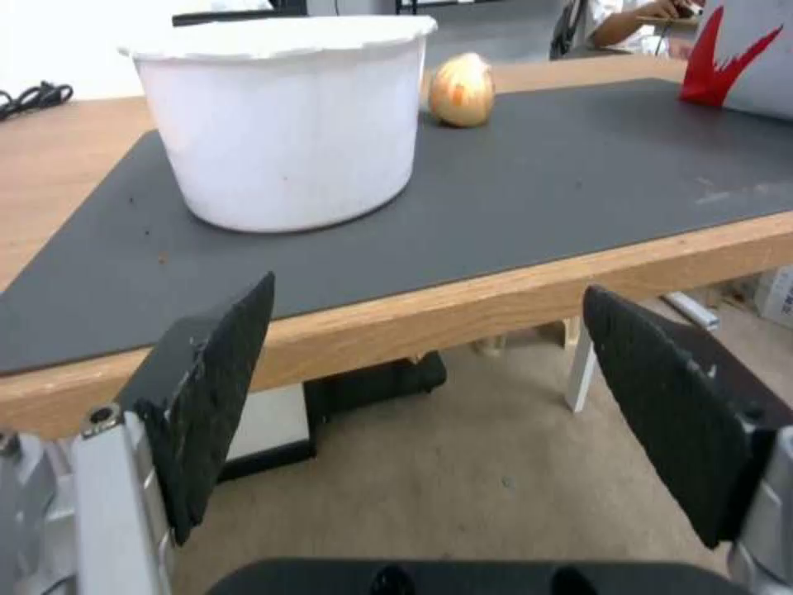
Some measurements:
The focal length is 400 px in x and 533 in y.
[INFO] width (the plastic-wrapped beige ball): 0.07 meters
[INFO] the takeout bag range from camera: 0.47 meters
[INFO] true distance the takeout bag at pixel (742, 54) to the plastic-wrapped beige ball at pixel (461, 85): 0.34 meters
